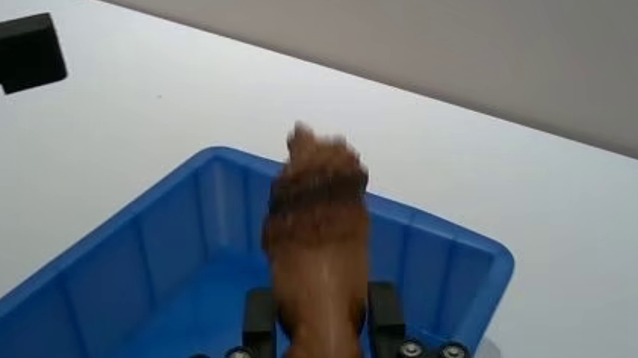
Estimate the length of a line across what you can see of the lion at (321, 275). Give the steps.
Physical size ≈ 2.7 cm
Edge pixels: (272, 275), (368, 275)
Size in the image = 368 - 272 = 96 px
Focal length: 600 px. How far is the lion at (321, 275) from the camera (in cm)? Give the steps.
Depth = focal length * physical size / size in the image = 600 * 2.7 / 96 = 16.9 cm
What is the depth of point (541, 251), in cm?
37.1
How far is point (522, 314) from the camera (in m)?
0.33
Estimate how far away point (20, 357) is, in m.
0.25
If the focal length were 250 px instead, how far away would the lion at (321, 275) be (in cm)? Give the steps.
Depth = focal length * physical size / size in the image = 250 * 2.7 / 96 = 7.0 cm
